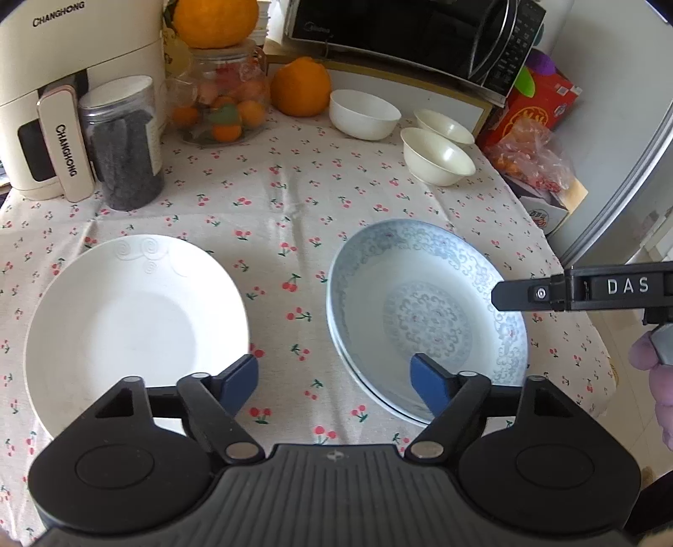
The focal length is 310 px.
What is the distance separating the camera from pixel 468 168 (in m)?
0.388

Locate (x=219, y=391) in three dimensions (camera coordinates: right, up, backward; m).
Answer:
(-0.039, -0.037, -0.099)

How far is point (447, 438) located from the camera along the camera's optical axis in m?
0.063

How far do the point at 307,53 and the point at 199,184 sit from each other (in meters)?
0.344

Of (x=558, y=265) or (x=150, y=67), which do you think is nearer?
(x=150, y=67)

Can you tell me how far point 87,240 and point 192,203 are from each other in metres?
0.112

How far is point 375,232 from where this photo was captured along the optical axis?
250 mm

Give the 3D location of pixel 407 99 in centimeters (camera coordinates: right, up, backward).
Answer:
(14.2, 36.0, -51.5)

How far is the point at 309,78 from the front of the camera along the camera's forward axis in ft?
1.229

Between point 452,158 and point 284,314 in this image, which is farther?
point 452,158

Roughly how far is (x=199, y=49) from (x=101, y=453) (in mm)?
368

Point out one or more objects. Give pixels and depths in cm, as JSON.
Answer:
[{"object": "white plate", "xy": [135, 324], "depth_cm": 19.7}, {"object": "blue-patterned plate", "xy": [425, 311], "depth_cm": 24.3}, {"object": "cherry-print worktop", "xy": [269, 202], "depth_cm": 29.8}]

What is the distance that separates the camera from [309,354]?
0.218m

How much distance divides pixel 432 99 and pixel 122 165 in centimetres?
55.9

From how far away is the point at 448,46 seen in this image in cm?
39.4

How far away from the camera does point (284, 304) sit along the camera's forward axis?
236 millimetres

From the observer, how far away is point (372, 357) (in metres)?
0.210

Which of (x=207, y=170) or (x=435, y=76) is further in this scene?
(x=435, y=76)
